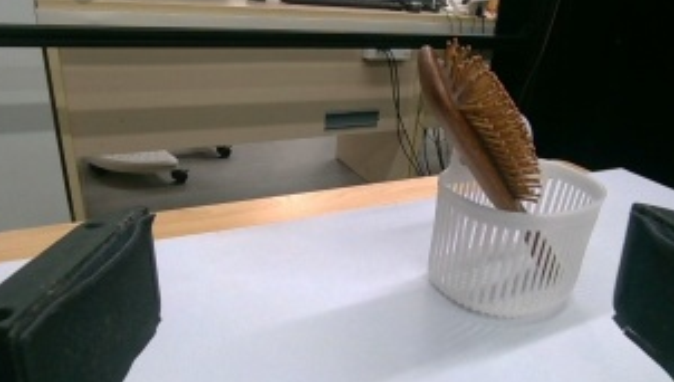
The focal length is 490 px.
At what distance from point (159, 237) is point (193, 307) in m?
0.141

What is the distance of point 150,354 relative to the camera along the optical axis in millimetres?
310

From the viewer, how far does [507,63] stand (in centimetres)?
155.2

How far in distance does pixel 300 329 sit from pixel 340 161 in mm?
2012

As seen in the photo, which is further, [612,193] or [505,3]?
[505,3]

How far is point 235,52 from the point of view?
144.1 cm

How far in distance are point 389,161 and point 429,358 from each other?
1652mm

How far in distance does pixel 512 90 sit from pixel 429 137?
1.383ft

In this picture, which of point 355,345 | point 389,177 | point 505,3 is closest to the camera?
point 355,345

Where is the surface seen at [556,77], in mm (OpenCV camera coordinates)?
(689, -357, 1521)

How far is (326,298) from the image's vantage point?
38.0 cm

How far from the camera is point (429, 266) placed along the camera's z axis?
15.85 inches

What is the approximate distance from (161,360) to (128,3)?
47.10 inches

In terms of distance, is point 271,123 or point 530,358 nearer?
point 530,358

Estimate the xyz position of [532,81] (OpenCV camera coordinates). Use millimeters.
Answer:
(602, -337, 1498)

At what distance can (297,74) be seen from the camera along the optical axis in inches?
61.26

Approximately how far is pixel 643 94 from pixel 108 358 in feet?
5.505

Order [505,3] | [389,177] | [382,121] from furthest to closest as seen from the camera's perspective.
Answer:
[389,177] > [382,121] > [505,3]

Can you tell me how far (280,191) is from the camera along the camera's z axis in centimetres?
198.8

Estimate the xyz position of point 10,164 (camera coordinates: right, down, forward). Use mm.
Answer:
(-863, -71, 1264)

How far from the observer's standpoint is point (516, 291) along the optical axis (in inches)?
14.06

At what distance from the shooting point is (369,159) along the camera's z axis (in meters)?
2.107

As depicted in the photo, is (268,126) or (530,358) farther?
(268,126)
